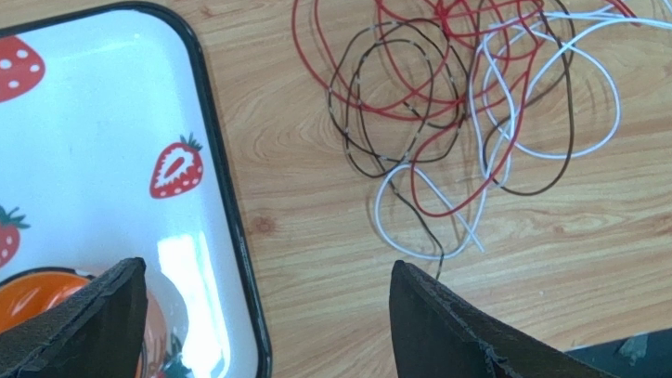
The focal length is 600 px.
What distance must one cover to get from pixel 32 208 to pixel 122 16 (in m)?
0.131

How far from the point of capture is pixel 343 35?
0.392 meters

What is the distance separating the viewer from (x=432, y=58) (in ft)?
1.305

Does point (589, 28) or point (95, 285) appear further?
point (589, 28)

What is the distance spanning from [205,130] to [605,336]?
28.0 cm

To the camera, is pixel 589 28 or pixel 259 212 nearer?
pixel 259 212

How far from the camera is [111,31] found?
365 mm

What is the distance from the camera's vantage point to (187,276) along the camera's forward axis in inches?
14.19

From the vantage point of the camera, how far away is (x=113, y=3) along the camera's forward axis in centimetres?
36.0

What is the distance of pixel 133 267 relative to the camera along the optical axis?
13.4 cm

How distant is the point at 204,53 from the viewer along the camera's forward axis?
380mm

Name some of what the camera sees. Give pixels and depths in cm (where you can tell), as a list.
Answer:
- orange cup (24, 301)
- strawberry tray (87, 113): 36.4 cm

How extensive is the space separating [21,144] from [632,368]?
0.413 m

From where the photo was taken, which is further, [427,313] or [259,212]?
[259,212]

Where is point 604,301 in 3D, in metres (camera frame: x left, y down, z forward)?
(-0.166, 0.070, 0.393)

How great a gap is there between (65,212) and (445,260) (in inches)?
9.37

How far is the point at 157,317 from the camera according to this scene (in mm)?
344

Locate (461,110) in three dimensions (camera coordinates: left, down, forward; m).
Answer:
(-0.079, -0.050, 0.396)
